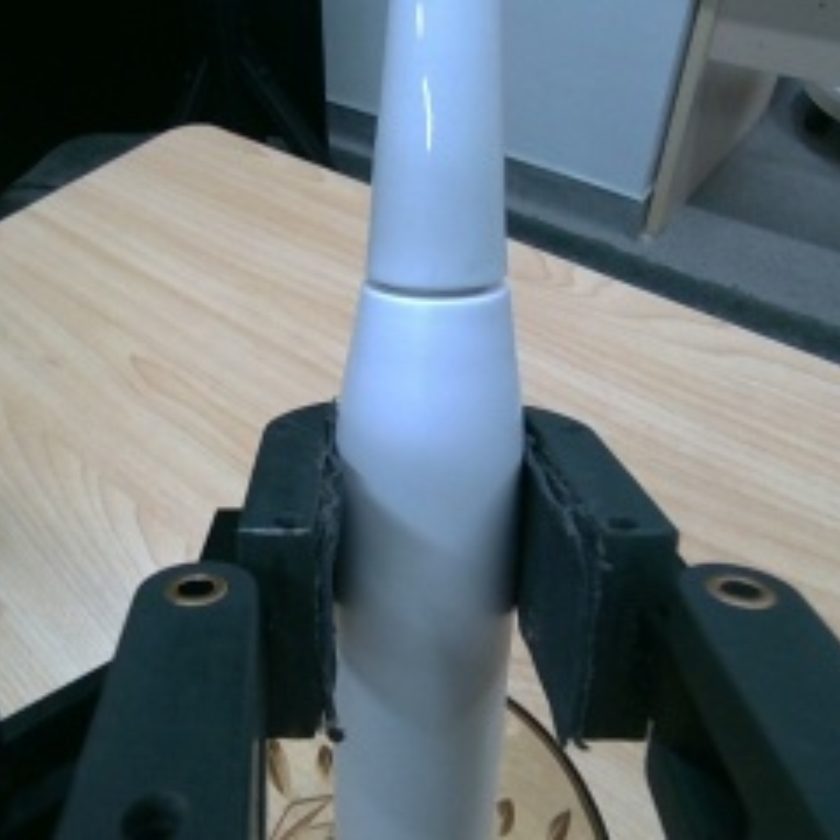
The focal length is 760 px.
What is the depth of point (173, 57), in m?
1.547
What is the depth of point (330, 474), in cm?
9.0
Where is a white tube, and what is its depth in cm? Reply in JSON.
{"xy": [432, 393], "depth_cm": 8.5}
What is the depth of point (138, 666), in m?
0.061
